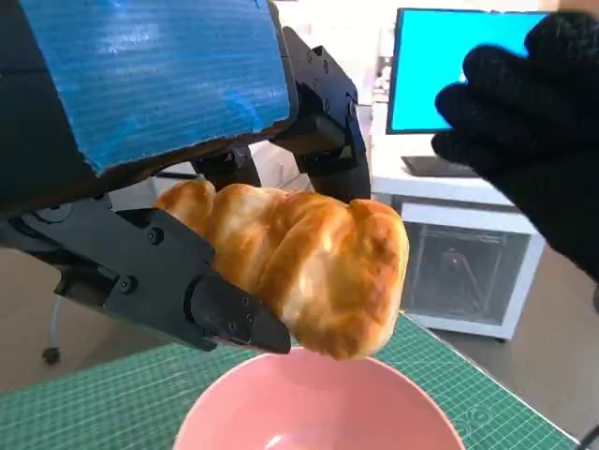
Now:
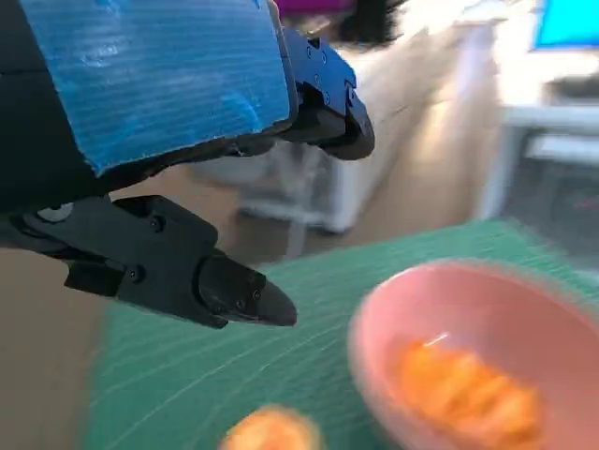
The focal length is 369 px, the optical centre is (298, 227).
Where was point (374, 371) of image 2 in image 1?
out of view
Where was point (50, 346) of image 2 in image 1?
out of view
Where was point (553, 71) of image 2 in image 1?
[410, 148]
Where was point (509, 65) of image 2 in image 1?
[376, 142]
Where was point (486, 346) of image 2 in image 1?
[350, 431]
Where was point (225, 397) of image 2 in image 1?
out of view
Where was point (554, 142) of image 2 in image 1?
[417, 208]
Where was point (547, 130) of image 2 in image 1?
[410, 198]
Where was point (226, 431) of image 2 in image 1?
out of view
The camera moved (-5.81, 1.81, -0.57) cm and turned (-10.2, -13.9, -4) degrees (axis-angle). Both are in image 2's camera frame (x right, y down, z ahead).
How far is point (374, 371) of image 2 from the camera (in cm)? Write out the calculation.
Same point in image 1: out of view, so can't triangulate
Depth: about 27.8 cm
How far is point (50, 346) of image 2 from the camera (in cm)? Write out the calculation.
Same point in image 1: out of view, so can't triangulate
Depth: about 111.0 cm
